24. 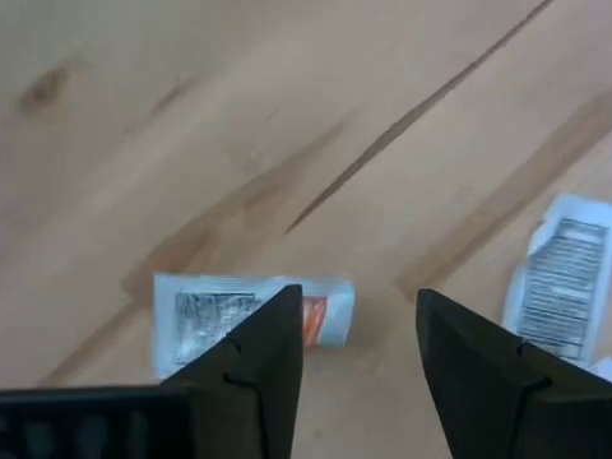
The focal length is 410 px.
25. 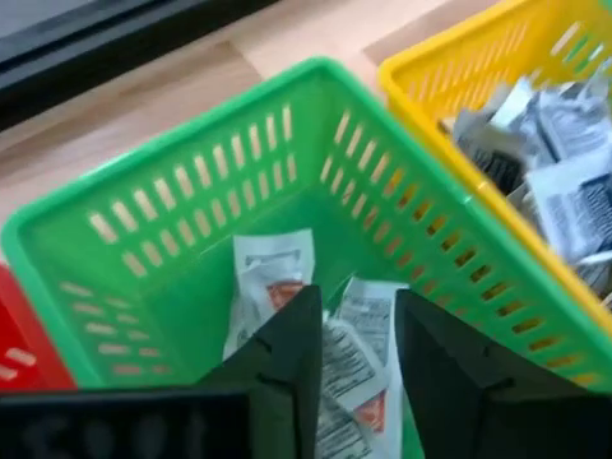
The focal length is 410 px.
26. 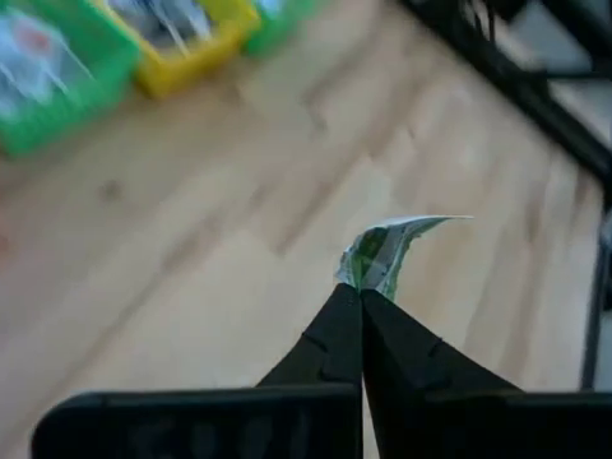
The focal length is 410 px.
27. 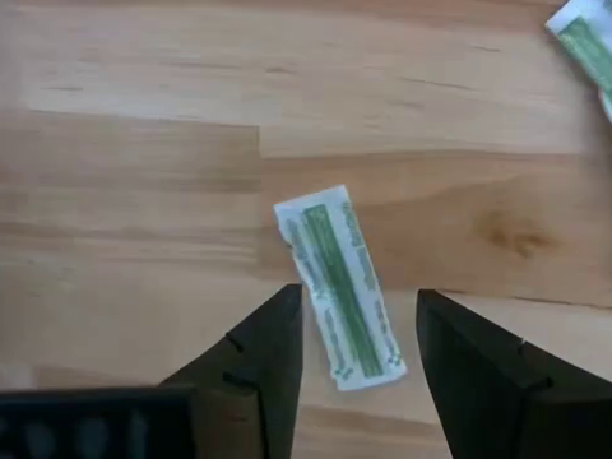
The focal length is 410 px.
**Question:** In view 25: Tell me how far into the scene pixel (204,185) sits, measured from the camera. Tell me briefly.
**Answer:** Somewhere near 14.4 centimeters.

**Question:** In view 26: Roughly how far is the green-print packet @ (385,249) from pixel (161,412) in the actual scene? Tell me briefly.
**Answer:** Roughly 9.0 centimeters in a straight line.

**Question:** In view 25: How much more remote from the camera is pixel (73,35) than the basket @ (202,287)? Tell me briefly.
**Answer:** Something like 3.1 centimeters.

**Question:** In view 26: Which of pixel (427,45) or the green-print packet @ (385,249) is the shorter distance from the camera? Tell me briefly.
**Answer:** It's the green-print packet @ (385,249).

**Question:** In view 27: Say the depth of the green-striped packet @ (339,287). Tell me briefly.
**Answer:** Somewhere near 11.7 centimeters.

